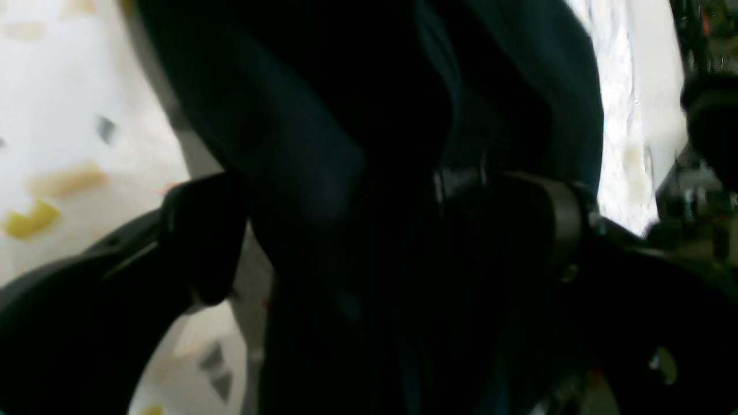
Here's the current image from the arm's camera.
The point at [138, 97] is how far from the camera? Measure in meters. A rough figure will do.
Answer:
0.09 meters, roughly.
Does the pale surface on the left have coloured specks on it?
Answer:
Yes, it does
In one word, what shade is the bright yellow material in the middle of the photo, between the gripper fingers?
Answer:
Black
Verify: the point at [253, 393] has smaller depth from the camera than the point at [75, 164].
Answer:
no
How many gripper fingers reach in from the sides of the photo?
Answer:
Two fingers
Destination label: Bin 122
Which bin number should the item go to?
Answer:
Bin 122
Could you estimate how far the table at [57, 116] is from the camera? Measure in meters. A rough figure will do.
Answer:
I'd say 0.08 meters.
